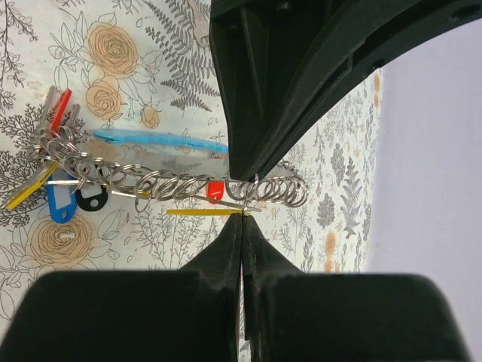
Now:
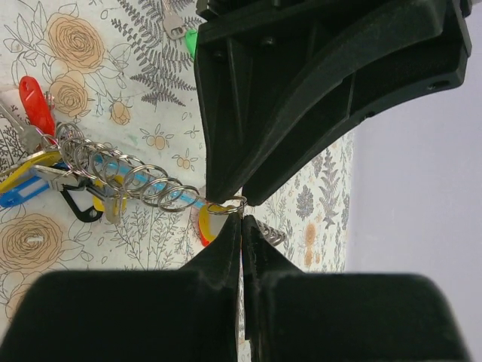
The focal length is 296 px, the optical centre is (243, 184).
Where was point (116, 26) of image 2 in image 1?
[150, 34]
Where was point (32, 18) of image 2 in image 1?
[74, 27]
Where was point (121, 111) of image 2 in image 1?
[151, 115]
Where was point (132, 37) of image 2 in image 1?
[164, 44]
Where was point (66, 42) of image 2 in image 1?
[104, 49]
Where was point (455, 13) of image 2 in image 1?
moved
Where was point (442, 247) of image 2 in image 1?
[469, 263]
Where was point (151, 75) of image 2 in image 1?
[181, 80]
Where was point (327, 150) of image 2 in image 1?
[349, 158]
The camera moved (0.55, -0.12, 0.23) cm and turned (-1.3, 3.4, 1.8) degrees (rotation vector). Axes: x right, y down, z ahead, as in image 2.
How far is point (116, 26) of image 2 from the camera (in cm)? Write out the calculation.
Match in image 1: (150, 34)
Lens distortion: small
Corrected for the turn = (150, 34) rotated by (1.3, -3.4, -1.8) degrees = (124, 26)
Parallax in x = 124 - 116 = 8 px, too small to triangulate
Estimated depth: about 23.7 cm
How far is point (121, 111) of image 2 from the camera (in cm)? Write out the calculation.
Match in image 1: (151, 115)
Lens distortion: small
Corrected for the turn = (151, 115) rotated by (1.3, -3.4, -1.8) degrees = (128, 110)
Parallax in x = 128 - 121 = 7 px, too small to triangulate
Estimated depth: about 24.3 cm
